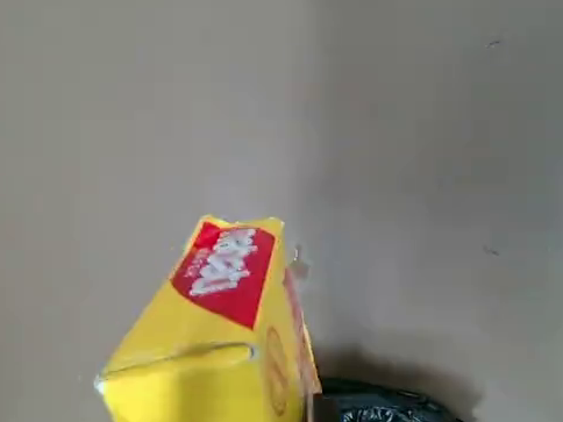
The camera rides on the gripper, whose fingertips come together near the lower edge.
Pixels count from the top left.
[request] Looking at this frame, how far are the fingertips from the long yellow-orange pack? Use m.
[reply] 0.062 m.
